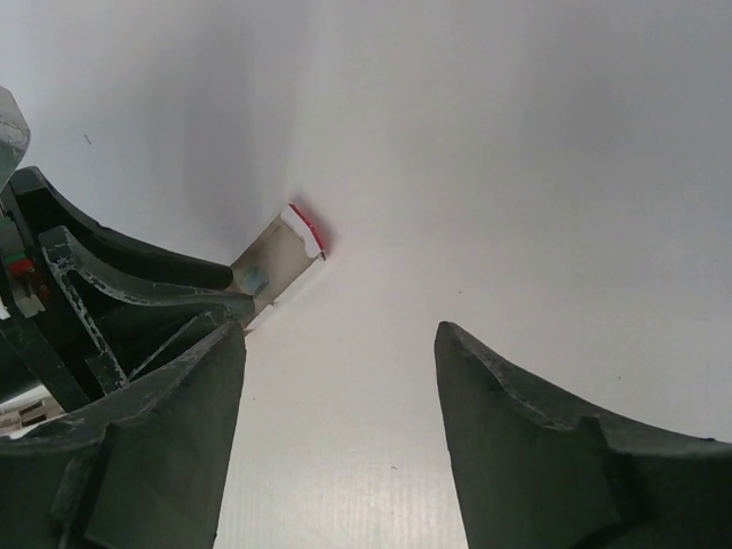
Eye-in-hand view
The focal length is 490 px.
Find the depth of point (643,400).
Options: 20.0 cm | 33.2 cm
20.0 cm
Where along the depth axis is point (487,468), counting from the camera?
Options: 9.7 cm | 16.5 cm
9.7 cm
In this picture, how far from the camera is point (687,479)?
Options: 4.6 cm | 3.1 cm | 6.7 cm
4.6 cm
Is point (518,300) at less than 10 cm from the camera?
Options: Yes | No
No
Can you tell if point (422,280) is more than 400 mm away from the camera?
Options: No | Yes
No
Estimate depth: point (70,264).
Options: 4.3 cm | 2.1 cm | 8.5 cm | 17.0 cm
17.0 cm
